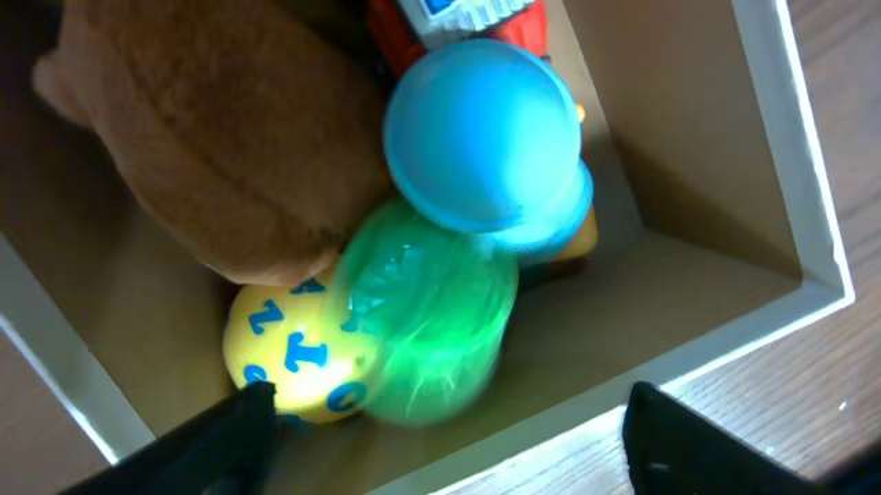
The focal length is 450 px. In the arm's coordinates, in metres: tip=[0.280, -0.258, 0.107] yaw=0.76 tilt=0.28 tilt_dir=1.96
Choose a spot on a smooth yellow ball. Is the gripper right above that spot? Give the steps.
Smooth yellow ball: pixel (289, 348)
Spot straight below the gripper: (428, 345)
Gap right in the picture ≈ -0.043 m
Gap up in the picture ≈ -0.007 m
Picture right, in the arm's axes = (cos(yaw), sin(yaw)) = (cos(0.76), sin(0.76)) = (0.725, 0.689)
Picture up, in the arm's axes = (-sin(yaw), cos(yaw)) = (-0.689, 0.725)
Move = gap right × picture right + gap up × picture up = -0.043 × (0.725, 0.689) + (-0.007) × (-0.689, 0.725) = (-0.026, -0.035) m
Target = tip + move = (0.280, -0.258) + (-0.026, -0.035) = (0.254, -0.293) m
Length of the move = √((-0.026)² + (-0.035)²) = 0.044 m
Lined up (within 0.02 m)? 0.044 ≥ 0.02, so no
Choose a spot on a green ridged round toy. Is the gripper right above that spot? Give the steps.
Green ridged round toy: pixel (427, 281)
Spot straight below the gripper: (428, 345)
Gap right in the picture ≈ -0.001 m
Gap up in the picture ≈ 0.020 m
Picture right, in the arm's axes = (cos(yaw), sin(yaw)) = (cos(0.76), sin(0.76)) = (0.725, 0.689)
Picture up, in the arm's axes = (-sin(yaw), cos(yaw)) = (-0.689, 0.725)
Move = gap right × picture right + gap up × picture up = -0.001 × (0.725, 0.689) + 0.020 × (-0.689, 0.725) = (-0.015, 0.014) m
Target = tip + move = (0.280, -0.258) + (-0.015, 0.014) = (0.265, -0.244) m
Length of the move = √((-0.015)² + 0.014²) = 0.021 m
Lined up (within 0.02 m)? 0.021 ≥ 0.02, so no
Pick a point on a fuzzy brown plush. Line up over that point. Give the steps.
Fuzzy brown plush: pixel (227, 105)
Spot straight below the gripper: (428, 345)
Gap right in the picture ≈ -0.051 m
Gap up in the picture ≈ 0.065 m
Picture right, in the arm's axes = (cos(yaw), sin(yaw)) = (cos(0.76), sin(0.76)) = (0.725, 0.689)
Picture up, in the arm's axes = (-sin(yaw), cos(yaw)) = (-0.689, 0.725)
Move = gap right × picture right + gap up × picture up = -0.051 × (0.725, 0.689) + 0.065 × (-0.689, 0.725) = (-0.082, 0.012) m
Target = tip + move = (0.280, -0.258) + (-0.082, 0.012) = (0.198, -0.246) m
Length of the move = √((-0.082)² + 0.012²) = 0.083 m
Lined up before the move (within 0.02 m)? 0.083 ≥ 0.02, so no
